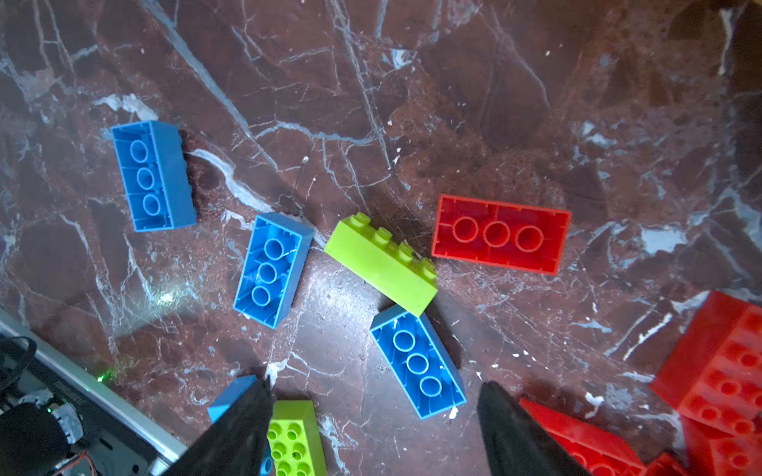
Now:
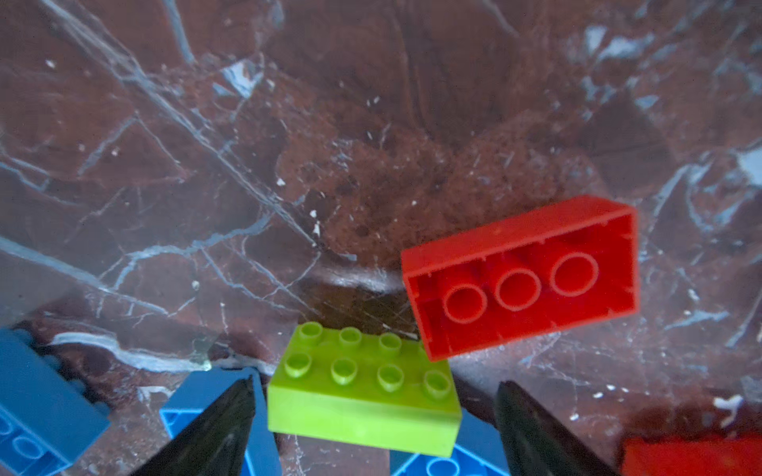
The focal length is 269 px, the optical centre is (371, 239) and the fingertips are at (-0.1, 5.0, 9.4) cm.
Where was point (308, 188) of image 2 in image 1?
[403, 134]
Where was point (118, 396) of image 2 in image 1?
[208, 210]
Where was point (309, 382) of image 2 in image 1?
[362, 232]
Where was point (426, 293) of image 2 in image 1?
[447, 212]
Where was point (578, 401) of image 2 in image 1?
[501, 354]
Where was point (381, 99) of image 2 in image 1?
[466, 105]
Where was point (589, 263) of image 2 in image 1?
[539, 235]
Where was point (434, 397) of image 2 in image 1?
[426, 276]
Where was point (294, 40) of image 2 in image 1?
[436, 53]
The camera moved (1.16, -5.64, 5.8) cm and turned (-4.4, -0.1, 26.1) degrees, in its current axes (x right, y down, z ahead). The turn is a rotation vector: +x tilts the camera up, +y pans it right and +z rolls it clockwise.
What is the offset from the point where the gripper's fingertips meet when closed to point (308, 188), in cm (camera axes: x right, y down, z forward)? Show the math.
Match in image 1: (403, 134)
Lens distortion: small
With the camera's turn undone = (403, 134) rotated by (4.4, 0.1, -26.1) degrees = (349, 106)
Parallax in y = 106 - 188 = -82 px
Pixels from centre = 106 - 239 = -133 px
Depth = (focal length · move down - pixels from centre · move ahead) / parallax = (269 · (-5.64) - (-133) · 5.8) / (-82) = (-1517.16 - (-771.4)) / (-82) = -745.76 / (-82) = 9.1 cm
Right of the camera = (x - centre x) · depth / focal length = (308 - 371) · 9.1 / 269 = -2.1 cm
Down from the camera = (y - centre y) · depth / focal length = (188 - 239) · 9.1 / 269 = -1.7 cm
From the fingertips = (right, down, depth) - fingertips = (-2.1, -1.7, 9.1) - (-0.1, 5.0, 9.4) = (-2.0, -6.7, -0.3) cm
If I closed now, would that point be between the fingertips? no
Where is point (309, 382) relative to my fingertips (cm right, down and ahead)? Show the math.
Match in image 1: (362, 232)
Lens distortion: small
With the camera's turn undone = (362, 232) rotated by (4.4, 0.1, -26.1) degrees = (356, 217)
Parallax in y = 217 - 382 = -165 px
Pixels from centre = 217 - 239 = -22 px
Depth = (focal length · move down - pixels from centre · move ahead) / parallax = (269 · (-5.64) - (-22) · 5.8) / (-165) = (-1517.16 - (-127.6)) / (-165) = -1389.56 / (-165) = 8.4 cm
Right of the camera ≈ -1.9 cm
Down from the camera ≈ 4.2 cm
From the fingertips = (right, down, depth) - fingertips = (-1.9, 4.2, 8.4) - (-0.1, 5.0, 9.4) = (-1.8, -0.8, -1.0) cm
If I closed now, would that point be between the fingertips? maybe
